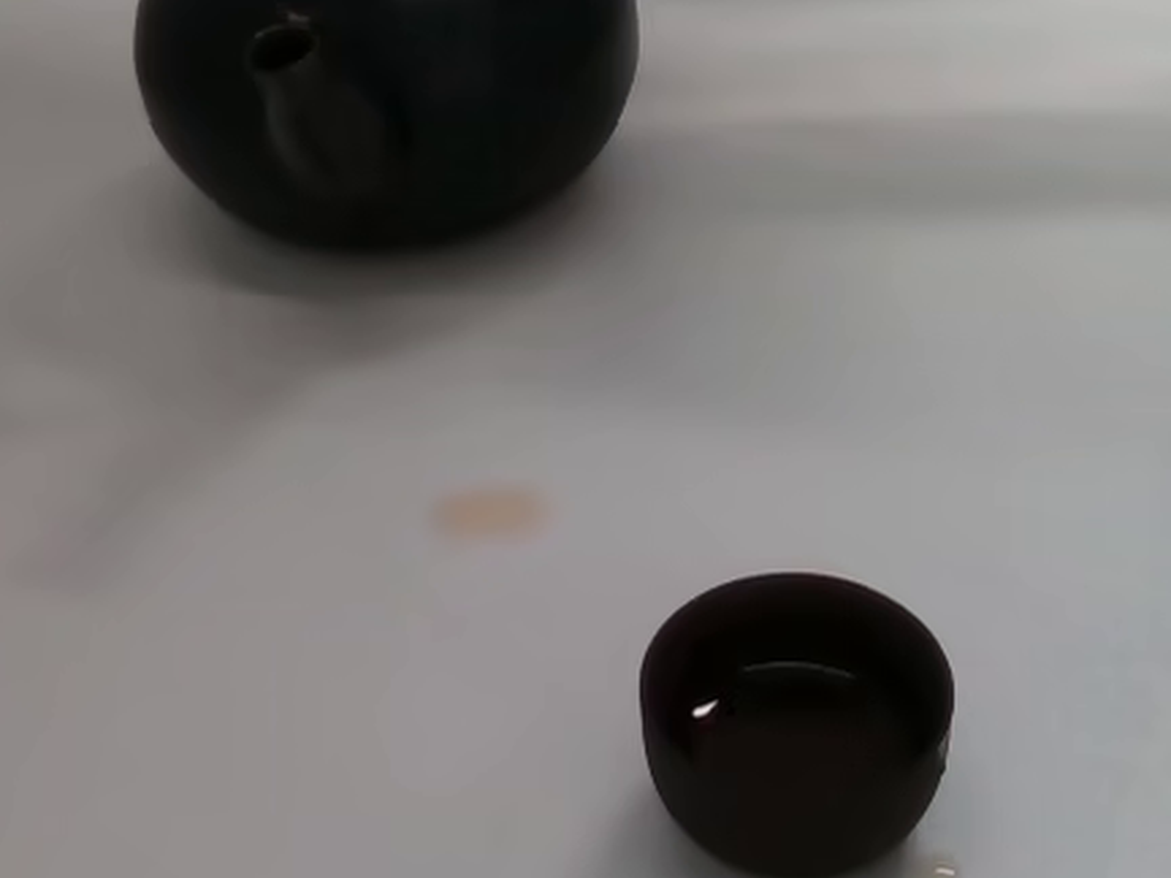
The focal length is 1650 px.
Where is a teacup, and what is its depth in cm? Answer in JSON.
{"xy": [800, 722], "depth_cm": 29.3}
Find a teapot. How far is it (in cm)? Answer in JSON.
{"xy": [386, 36], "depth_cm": 39.8}
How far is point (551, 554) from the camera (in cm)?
34.9
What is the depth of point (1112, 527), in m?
0.353
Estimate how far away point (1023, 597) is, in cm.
33.5
